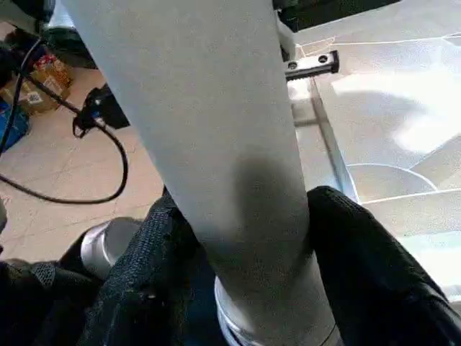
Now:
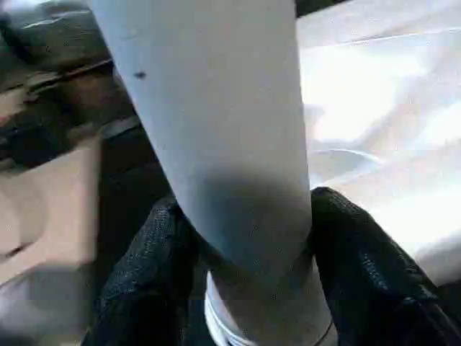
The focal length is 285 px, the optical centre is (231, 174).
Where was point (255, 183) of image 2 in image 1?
moved
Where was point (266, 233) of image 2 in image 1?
on the gripper
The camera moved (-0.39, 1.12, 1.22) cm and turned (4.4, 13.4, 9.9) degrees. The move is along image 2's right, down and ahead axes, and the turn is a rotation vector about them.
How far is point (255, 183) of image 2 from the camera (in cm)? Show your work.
Match in image 1: it moved, so can't triangulate
Depth ~ 7.0 cm
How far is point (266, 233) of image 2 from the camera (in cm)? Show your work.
Match in image 1: it moves with the camera, so can't triangulate
Depth ~ 7.8 cm
